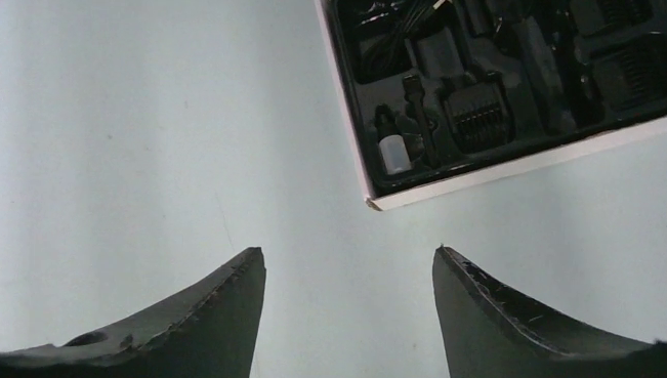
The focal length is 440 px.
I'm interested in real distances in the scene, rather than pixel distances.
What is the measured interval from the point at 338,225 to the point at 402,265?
71 millimetres

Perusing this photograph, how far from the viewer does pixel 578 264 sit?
356mm

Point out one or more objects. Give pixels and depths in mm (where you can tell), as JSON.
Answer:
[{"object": "comb attachment", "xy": [475, 111], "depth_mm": 360}, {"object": "white box", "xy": [547, 155], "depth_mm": 341}, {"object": "coiled cable", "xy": [410, 26]}]

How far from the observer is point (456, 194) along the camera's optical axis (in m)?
0.397

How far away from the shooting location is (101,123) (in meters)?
0.529

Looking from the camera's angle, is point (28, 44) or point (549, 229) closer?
point (549, 229)

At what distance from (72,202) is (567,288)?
52.7cm

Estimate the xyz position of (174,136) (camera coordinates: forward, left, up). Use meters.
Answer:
(0.496, 0.175, 0.057)

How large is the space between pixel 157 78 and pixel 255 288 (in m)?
0.454

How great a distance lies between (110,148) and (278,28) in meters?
0.237

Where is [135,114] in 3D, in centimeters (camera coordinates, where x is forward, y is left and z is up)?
(51.7, 22.7, 8.6)

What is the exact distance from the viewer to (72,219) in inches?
20.19

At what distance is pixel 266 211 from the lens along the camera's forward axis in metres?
0.446

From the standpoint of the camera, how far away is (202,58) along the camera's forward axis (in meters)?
0.507

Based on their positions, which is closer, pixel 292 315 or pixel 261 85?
pixel 292 315

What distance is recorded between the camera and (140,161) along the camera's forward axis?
50.2 cm

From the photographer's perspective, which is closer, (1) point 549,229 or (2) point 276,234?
(1) point 549,229

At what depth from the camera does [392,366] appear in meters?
0.382
